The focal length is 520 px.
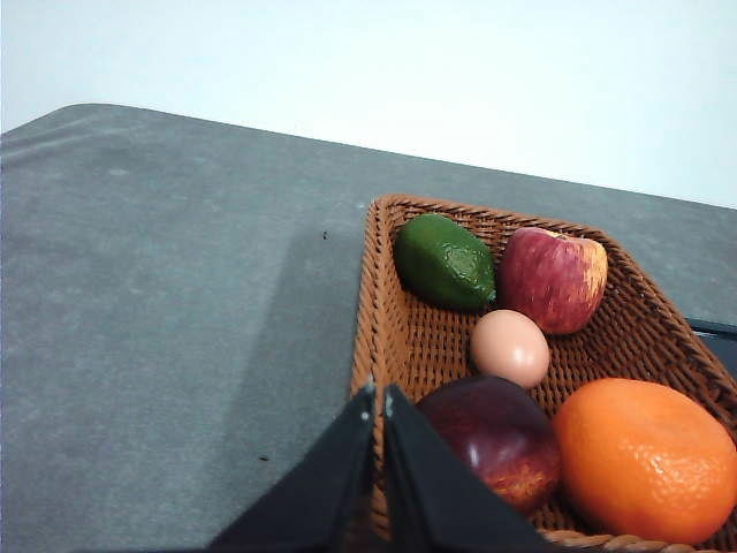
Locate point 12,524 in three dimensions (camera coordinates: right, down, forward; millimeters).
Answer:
(-150, 100, 209)

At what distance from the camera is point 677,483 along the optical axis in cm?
20.4

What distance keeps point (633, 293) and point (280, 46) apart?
1.707 ft

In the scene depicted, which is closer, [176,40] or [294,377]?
[294,377]

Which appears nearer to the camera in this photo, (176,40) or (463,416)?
(463,416)

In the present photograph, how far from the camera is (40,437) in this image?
0.247 meters

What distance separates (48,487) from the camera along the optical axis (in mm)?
227

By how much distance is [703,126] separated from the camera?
2.328 feet

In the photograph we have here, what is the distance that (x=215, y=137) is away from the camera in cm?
65.5

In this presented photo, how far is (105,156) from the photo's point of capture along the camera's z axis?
0.548m

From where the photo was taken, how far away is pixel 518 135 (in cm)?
72.0

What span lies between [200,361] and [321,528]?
0.849ft

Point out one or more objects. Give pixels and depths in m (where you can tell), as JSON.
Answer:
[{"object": "egg", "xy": [509, 346], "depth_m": 0.294}, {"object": "basket", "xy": [393, 323]}, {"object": "green avocado", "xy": [443, 262], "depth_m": 0.357}, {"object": "dark red fruit", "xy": [495, 437], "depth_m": 0.204}, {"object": "red-yellow apple", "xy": [554, 279], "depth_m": 0.337}]

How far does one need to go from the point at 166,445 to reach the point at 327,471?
0.202 m

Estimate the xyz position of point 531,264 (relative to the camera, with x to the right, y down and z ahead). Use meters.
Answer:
(0.097, -0.007, 0.344)

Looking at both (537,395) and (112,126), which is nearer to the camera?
(537,395)

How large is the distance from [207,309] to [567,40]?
557 millimetres

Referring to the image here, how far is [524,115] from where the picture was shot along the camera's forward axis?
27.78 inches
